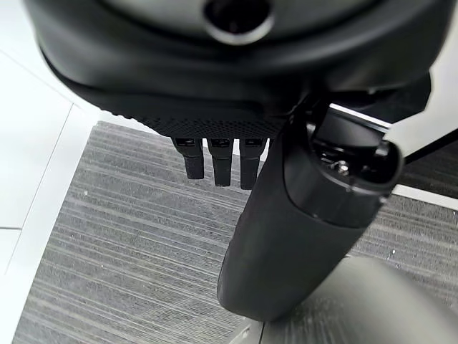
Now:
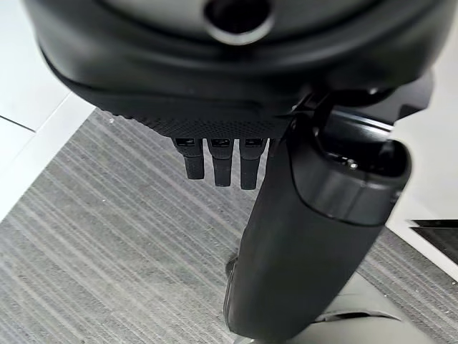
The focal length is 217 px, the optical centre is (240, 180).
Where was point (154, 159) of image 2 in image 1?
[135, 210]
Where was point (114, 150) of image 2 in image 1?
[98, 216]
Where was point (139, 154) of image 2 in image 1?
[121, 211]
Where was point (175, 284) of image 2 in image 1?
[194, 319]
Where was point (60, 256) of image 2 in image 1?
[81, 333]
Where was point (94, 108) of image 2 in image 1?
[68, 187]
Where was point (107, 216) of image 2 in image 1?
[110, 279]
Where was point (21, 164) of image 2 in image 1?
[20, 261]
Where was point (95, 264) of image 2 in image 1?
[114, 328]
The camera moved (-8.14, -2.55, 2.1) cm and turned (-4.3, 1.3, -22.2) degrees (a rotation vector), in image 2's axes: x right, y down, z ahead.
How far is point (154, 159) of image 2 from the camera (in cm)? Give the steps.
In image 1: (135, 210)
Lens distortion: small
Without the rotation = (135, 210) rotated by (4.3, -1.3, 22.2) degrees = (129, 151)
Shift in x = 129 - 154 = -25 px
Pixels from centre = 129 - 240 = -111 px
Depth = (focal length * move right - pixels from centre * move ahead) / shift = (217 * (-8.14) - (-111) * 2.1) / (-25) = (-1766.38 - (-233.1)) / (-25) = -1533.28 / (-25) = 61.3 cm
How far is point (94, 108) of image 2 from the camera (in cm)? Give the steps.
In image 1: (68, 187)
Lens distortion: small
Without the rotation = (68, 187) rotated by (4.3, -1.3, 22.2) degrees = (71, 103)
Shift in x = 71 - 94 = -23 px
Pixels from centre = 71 - 240 = -169 px
Depth = (focal length * move right - pixels from centre * move ahead) / shift = (217 * (-8.14) - (-169) * 2.1) / (-23) = (-1766.38 - (-354.9)) / (-23) = -1411.48 / (-23) = 61.4 cm
